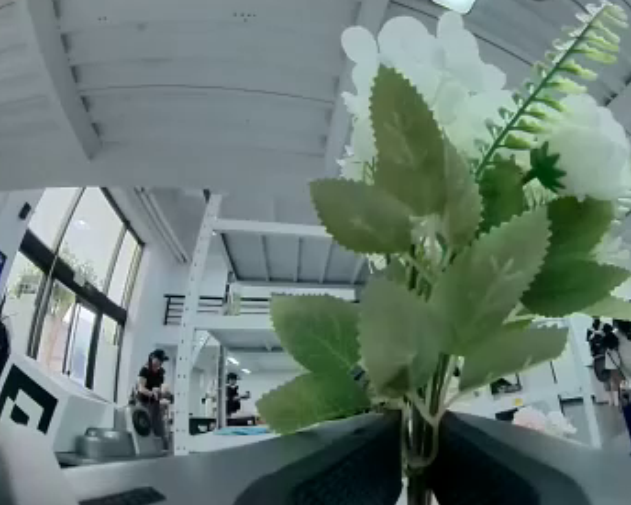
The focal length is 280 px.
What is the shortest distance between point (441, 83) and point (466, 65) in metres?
0.017

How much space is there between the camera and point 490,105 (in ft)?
0.285

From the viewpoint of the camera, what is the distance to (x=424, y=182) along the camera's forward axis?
84mm

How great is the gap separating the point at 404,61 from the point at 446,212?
6.8cm

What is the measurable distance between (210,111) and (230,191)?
2.582 ft

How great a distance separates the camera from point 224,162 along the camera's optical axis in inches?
92.55

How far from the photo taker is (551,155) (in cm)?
7.3

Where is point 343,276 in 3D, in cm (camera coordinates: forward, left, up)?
(176.0, -17.4, -15.0)

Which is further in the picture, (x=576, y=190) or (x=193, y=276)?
(x=193, y=276)

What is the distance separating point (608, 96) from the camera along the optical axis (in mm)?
1177

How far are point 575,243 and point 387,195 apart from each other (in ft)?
0.233

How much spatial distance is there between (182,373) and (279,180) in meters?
1.757

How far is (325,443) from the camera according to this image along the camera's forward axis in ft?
0.243

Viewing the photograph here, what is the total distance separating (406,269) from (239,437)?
106.7cm

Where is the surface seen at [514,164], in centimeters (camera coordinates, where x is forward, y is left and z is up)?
(8.0, -6.9, 3.4)

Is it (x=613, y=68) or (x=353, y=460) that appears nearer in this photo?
(x=353, y=460)

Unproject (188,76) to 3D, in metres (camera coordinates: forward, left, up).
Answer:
(1.726, 0.894, 1.123)

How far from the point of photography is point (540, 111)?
74 millimetres

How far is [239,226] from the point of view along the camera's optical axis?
1.286 m

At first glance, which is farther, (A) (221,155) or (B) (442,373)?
(A) (221,155)

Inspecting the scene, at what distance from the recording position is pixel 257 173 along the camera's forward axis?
2.431 metres
